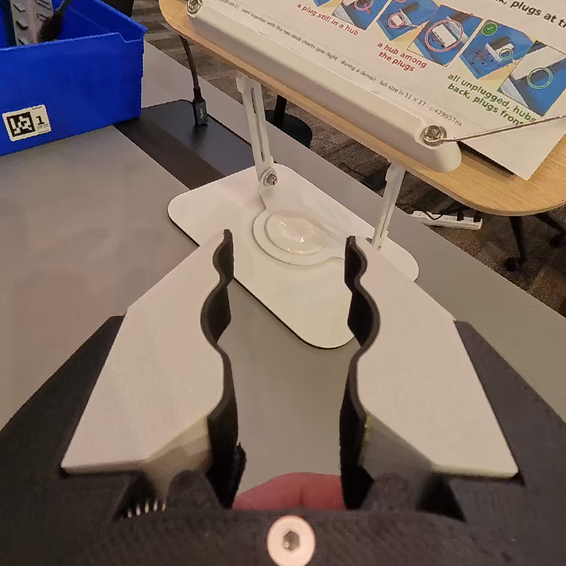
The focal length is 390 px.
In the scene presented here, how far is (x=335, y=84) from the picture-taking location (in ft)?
0.719

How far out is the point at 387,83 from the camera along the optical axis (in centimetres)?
22.3

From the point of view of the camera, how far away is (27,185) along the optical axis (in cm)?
37.9

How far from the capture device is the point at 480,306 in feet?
1.239

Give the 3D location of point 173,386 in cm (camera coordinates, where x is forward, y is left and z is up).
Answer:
(7.6, 2.1, -2.0)

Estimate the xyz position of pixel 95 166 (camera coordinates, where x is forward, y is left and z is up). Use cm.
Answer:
(41.6, 19.8, 12.4)

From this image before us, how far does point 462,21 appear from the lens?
0.213 metres

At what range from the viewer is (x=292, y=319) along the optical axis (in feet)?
1.063

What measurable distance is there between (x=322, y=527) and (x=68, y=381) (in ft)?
0.181

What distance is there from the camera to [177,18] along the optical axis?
29.4 cm

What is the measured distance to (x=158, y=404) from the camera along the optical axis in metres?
0.073

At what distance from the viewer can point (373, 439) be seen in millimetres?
70

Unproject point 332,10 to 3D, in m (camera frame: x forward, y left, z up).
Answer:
(0.243, -0.032, 0.173)
